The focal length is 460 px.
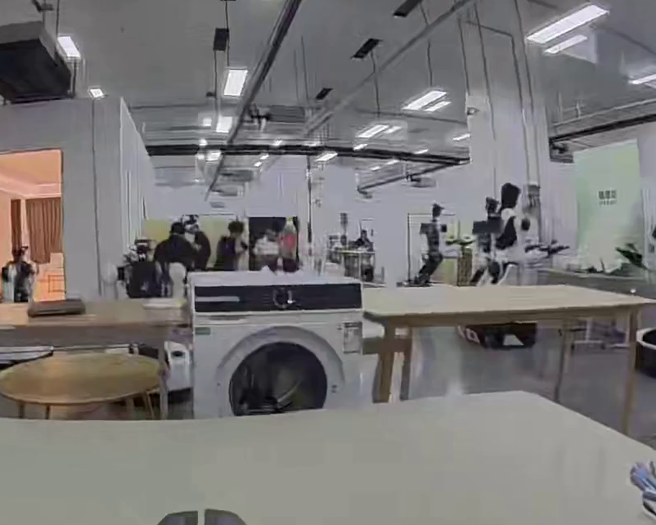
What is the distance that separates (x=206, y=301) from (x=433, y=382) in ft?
7.88

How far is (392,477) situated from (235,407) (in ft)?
2.81

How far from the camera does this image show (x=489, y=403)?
1192mm

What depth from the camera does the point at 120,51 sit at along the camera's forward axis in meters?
7.84

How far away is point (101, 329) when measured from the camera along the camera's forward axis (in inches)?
53.01

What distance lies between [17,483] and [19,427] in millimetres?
294

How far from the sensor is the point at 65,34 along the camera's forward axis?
6992 mm

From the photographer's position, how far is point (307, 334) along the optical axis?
1.53 m

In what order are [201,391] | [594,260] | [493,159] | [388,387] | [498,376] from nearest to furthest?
[201,391] → [388,387] → [498,376] → [594,260] → [493,159]

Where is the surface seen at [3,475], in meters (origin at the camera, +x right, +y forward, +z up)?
(-0.546, 0.609, -0.374)

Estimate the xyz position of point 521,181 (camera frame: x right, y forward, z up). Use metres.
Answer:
(2.905, 6.648, 1.210)

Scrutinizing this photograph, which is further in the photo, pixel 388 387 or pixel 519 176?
pixel 519 176

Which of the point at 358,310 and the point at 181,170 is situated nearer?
the point at 358,310

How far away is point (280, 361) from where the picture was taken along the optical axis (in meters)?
1.55

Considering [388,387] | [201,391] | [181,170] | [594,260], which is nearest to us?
[201,391]

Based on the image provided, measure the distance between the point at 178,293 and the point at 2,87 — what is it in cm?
423.1

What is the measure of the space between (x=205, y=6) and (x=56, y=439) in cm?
811.2

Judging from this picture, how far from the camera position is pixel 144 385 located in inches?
62.83

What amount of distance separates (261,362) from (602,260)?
457.3 cm

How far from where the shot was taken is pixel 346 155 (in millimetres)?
8199

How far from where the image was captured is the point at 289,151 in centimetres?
795.6

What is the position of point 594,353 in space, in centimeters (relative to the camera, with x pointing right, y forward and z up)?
(262.4, 409.8, -77.9)

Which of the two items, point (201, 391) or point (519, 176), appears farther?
point (519, 176)
